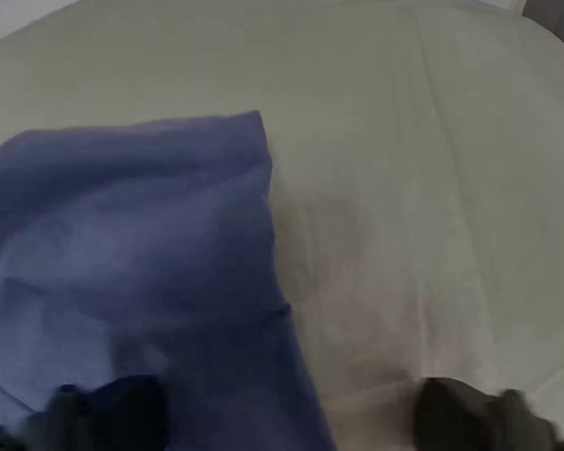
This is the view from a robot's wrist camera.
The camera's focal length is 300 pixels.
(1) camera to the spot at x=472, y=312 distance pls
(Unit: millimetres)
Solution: about 105 millimetres
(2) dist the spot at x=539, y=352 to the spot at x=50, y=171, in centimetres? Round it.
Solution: about 27 centimetres
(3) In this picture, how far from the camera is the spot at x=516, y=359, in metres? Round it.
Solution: about 0.09 metres
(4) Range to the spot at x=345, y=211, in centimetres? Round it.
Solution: about 13 centimetres
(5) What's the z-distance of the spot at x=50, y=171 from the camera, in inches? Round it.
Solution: about 5 inches
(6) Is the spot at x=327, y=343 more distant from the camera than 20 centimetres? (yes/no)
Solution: no
